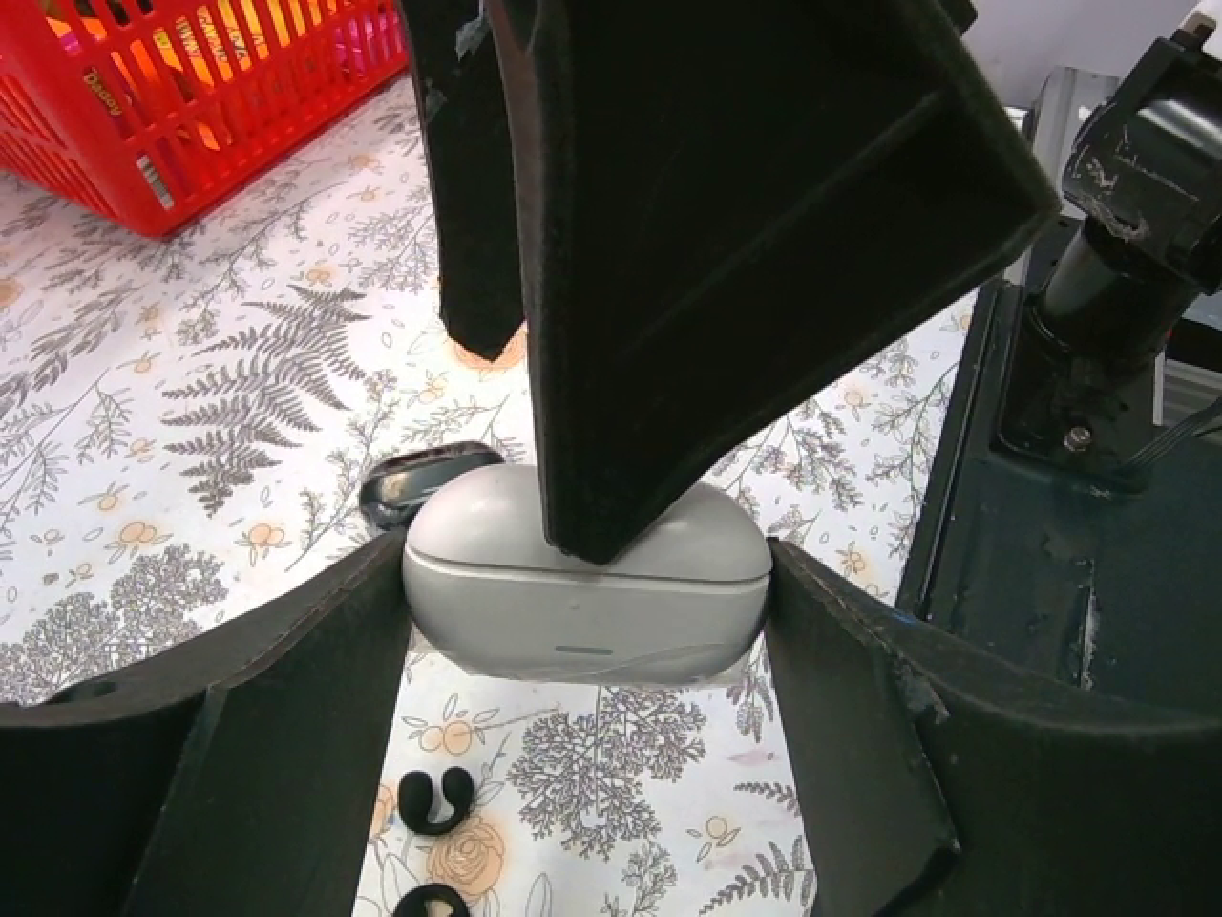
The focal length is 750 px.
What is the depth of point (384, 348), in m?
0.408
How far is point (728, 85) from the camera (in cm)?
8.0
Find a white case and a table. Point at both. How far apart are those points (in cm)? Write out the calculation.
White case: at (587, 574), depth ~ 12.6 cm
Table: at (231, 381), depth ~ 39.5 cm
Gap in the image plane ~ 20.2 cm
Depth gap = 39.5 - 12.6 = 26.9 cm
Straight-line distance = sqrt(gap in the image plane**2 + depth gap**2) = sqrt(20.2**2 + 26.9**2) = 33.6 cm
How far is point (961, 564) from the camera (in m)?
0.329
